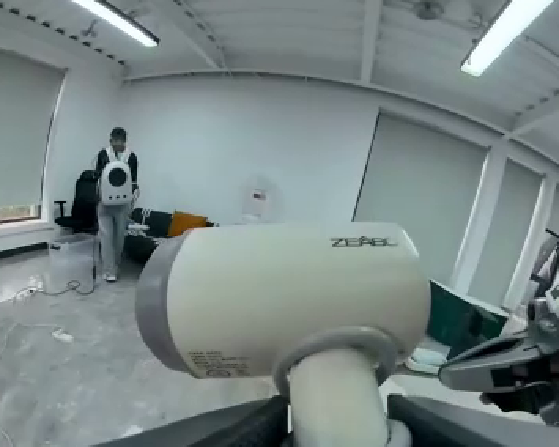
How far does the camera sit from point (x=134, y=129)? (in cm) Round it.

365 cm

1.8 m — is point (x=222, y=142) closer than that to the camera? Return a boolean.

false

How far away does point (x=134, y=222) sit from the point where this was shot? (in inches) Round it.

138 in

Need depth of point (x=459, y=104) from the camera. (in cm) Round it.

225 cm

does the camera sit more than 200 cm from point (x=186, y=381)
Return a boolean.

false

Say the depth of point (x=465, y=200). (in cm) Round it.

252 cm

